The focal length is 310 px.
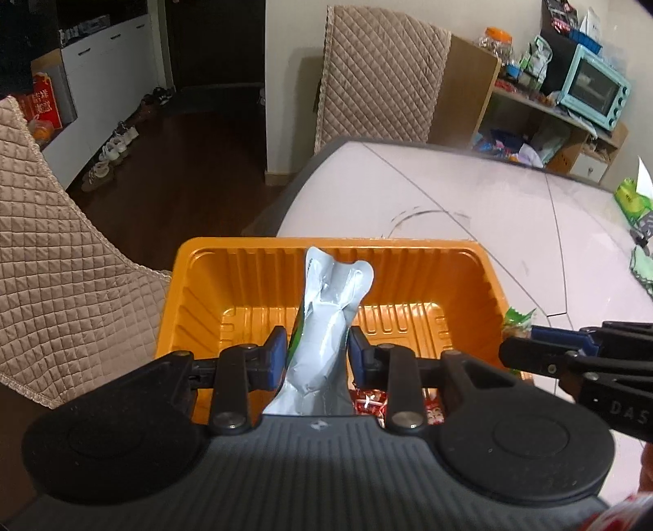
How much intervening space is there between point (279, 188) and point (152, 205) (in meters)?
0.690

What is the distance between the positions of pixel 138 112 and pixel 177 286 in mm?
2512

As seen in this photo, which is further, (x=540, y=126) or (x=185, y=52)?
(x=185, y=52)

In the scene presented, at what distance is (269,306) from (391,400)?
0.218 meters

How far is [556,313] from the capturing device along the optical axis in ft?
0.974

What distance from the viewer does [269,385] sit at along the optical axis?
0.338 feet

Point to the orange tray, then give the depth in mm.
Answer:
[245,248], 239 mm

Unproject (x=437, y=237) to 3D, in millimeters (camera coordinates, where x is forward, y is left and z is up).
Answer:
(358, -148, 25)

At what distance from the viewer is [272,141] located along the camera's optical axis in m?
1.376

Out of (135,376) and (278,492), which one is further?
(135,376)

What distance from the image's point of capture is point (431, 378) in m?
0.096

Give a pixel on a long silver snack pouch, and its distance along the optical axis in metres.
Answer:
[331, 322], 0.153 metres

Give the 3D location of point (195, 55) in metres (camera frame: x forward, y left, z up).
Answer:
(2.177, 1.134, 1.866)

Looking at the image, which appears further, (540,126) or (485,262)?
(540,126)

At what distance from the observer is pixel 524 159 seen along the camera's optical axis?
3.337 ft

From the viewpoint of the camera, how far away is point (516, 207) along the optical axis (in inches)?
16.60

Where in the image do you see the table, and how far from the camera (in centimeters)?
[422,194], 41.1 centimeters

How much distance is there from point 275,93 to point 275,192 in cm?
51.3

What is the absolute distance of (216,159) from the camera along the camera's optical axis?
169.2cm

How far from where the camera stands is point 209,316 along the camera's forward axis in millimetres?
244

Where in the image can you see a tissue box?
(632, 200)
